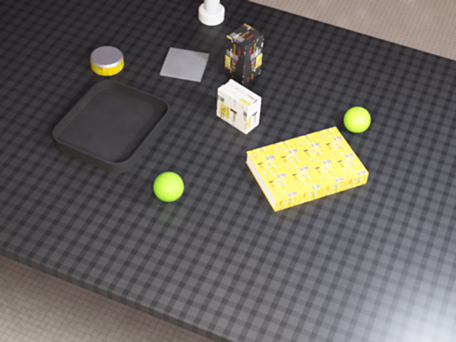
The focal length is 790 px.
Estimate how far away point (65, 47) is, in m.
2.121
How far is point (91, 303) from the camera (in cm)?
264.2
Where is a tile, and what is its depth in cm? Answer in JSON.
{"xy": [184, 64], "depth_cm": 208.5}
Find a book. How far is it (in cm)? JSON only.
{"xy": [306, 168], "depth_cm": 181.9}
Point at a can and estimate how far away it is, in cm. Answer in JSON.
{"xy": [106, 60], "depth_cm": 203.8}
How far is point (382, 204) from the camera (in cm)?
180.3
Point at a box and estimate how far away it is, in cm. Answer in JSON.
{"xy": [238, 106], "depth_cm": 189.0}
